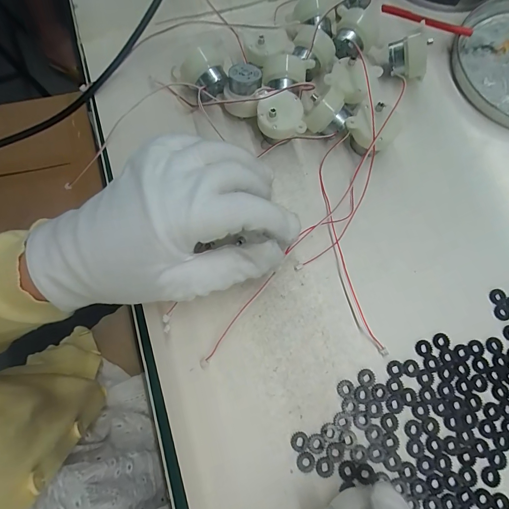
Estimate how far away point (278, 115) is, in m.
0.225
